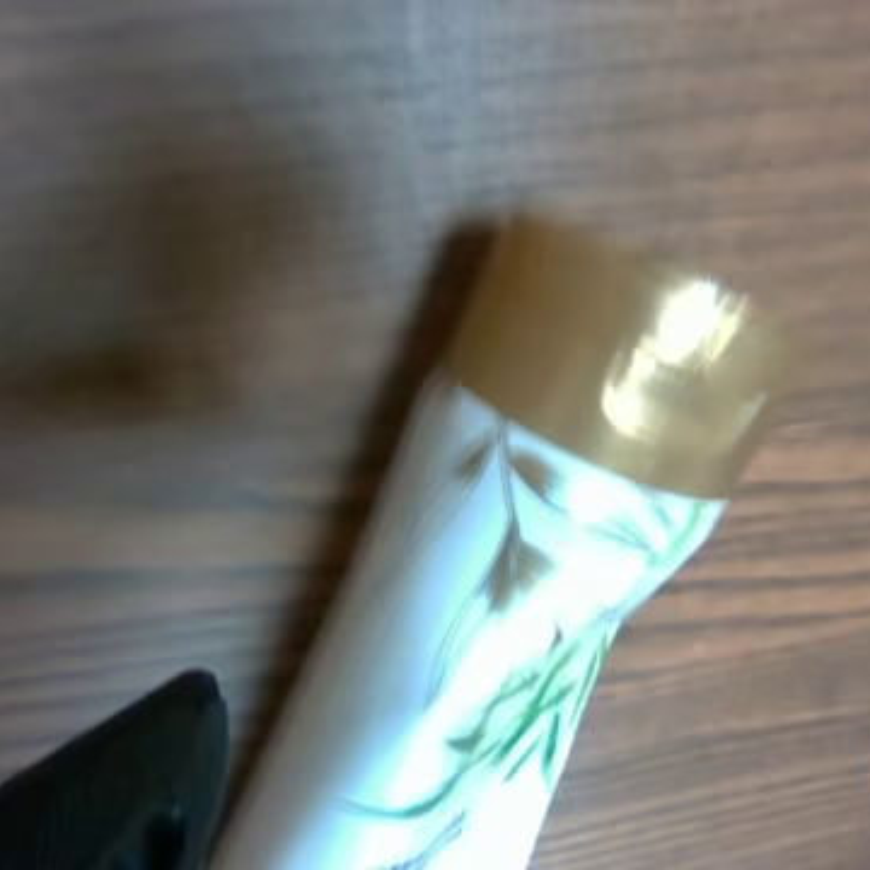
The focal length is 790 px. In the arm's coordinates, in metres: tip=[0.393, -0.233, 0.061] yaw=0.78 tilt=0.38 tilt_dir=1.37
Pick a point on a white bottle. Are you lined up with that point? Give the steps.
White bottle: at (595, 399)
Where the gripper would land: (502, 653)
Error right in the image ≈ 0.012 m
Error up in the image ≈ 0.036 m
Image right, in the arm's axes = (cos(yaw), sin(yaw)) = (cos(0.78), sin(0.78)) = (0.711, 0.703)
Image up, in the arm's axes = (-sin(yaw), cos(yaw)) = (-0.703, 0.711)
Move = error right × image right + error up × image up = 0.012 × (0.711, 0.703) + 0.036 × (-0.703, 0.711) = (-0.017, 0.034) m
Target = tip + move = (0.393, -0.233) + (-0.017, 0.034) = (0.376, -0.199) m
Length of the move = √((-0.017)² + 0.034²) = 0.038 m
Lined up (within 0.02 m)? 0.038 ≥ 0.02, so no
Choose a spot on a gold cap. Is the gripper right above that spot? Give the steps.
Gold cap: at (617, 351)
Where the gripper would land: (502, 653)
Error right in the image ≈ 0.015 m
Error up in the image ≈ 0.043 m
Image right, in the arm's axes = (cos(yaw), sin(yaw)) = (cos(0.78), sin(0.78)) = (0.711, 0.703)
Image up, in the arm's axes = (-sin(yaw), cos(yaw)) = (-0.703, 0.711)
Move = error right × image right + error up × image up = 0.015 × (0.711, 0.703) + 0.043 × (-0.703, 0.711) = (-0.020, 0.041) m
Target = tip + move = (0.393, -0.233) + (-0.020, 0.041) = (0.373, -0.192) m
Length of the move = √((-0.020)² + 0.041²) = 0.046 m
Lined up (within 0.02 m)? 0.046 ≥ 0.02, so no
